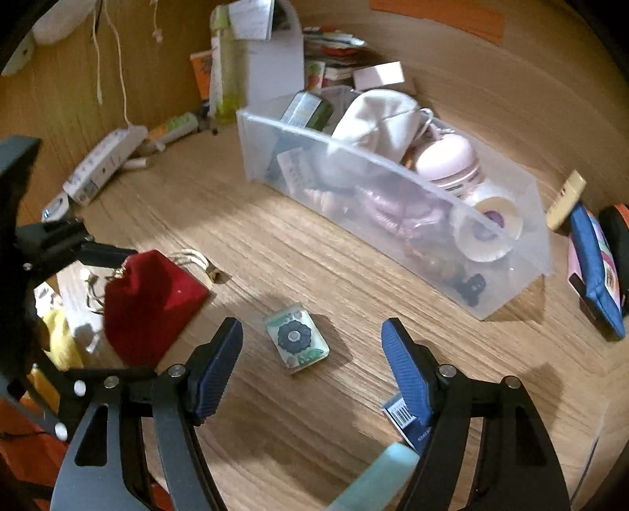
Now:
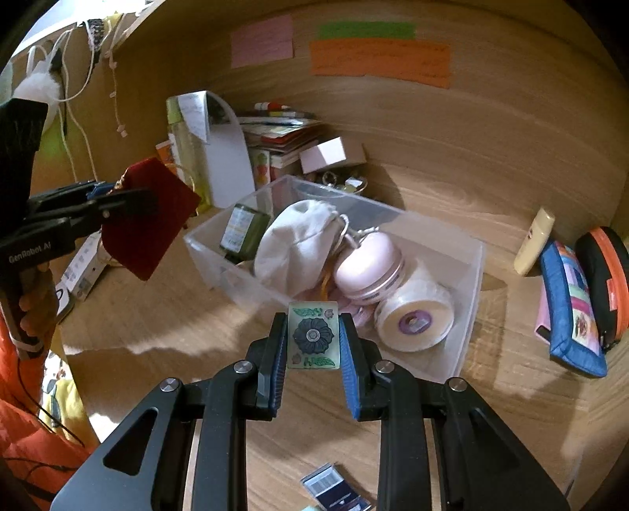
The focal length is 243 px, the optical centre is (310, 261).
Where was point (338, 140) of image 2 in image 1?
[397, 63]
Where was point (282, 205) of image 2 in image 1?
[334, 113]
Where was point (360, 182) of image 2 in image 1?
hidden
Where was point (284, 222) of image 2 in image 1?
[375, 94]
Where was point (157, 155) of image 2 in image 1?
[190, 65]
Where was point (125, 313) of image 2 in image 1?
[137, 211]
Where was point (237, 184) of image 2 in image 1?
[282, 92]
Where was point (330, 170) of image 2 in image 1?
hidden
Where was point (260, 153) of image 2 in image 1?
[314, 63]
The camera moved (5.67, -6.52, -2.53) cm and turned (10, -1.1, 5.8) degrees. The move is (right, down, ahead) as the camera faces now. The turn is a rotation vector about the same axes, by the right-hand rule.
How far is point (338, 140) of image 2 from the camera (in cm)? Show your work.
In image 1: (397, 63)
Lens distortion: too large to triangulate
Estimated depth ≈ 28.6 cm
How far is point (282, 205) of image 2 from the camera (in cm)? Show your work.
In image 1: (334, 113)
Lens distortion: too large to triangulate
Estimated depth ≈ 31.7 cm
